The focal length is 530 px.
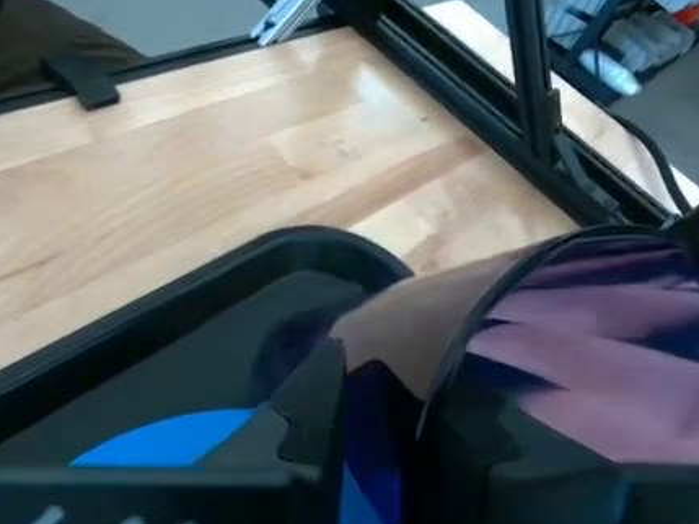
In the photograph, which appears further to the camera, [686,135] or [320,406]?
[686,135]

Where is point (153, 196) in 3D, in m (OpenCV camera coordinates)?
(-0.118, -0.040, 0.313)

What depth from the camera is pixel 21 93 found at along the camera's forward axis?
0.327 metres

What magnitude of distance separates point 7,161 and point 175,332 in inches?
5.80

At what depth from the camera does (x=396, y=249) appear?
35.4cm

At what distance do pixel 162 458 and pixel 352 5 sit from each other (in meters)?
0.429

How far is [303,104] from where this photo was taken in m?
0.412

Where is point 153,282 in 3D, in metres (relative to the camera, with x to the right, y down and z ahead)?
(-0.106, 0.011, 0.280)

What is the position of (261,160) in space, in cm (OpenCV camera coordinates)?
(-6.0, -6.9, 36.1)

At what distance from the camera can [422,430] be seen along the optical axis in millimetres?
80

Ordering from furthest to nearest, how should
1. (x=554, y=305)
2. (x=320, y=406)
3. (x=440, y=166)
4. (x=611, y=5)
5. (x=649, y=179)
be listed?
1. (x=611, y=5)
2. (x=649, y=179)
3. (x=440, y=166)
4. (x=554, y=305)
5. (x=320, y=406)

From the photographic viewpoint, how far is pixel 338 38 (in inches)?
19.11

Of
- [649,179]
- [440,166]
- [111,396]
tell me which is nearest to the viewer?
[111,396]

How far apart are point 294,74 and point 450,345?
15.27 inches

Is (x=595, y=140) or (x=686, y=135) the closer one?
(x=595, y=140)

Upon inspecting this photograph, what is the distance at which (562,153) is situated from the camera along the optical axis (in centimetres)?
42.6

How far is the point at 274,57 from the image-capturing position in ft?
1.433

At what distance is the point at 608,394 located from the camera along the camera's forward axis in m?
0.145

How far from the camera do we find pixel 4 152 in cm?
29.6

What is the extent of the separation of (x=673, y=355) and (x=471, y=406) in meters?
0.106

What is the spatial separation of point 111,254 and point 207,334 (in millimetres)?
70

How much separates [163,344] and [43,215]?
0.103 m

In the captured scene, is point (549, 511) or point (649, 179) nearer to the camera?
point (549, 511)
